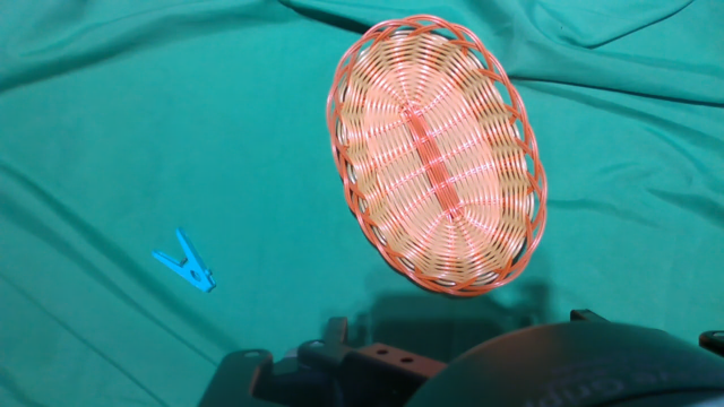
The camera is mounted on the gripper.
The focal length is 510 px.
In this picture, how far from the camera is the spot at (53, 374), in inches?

16.9

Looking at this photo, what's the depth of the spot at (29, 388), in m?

0.429

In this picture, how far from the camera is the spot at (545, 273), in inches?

16.8

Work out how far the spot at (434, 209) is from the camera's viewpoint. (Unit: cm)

41.6

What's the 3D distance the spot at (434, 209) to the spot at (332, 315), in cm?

12.3

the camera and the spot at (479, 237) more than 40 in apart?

no

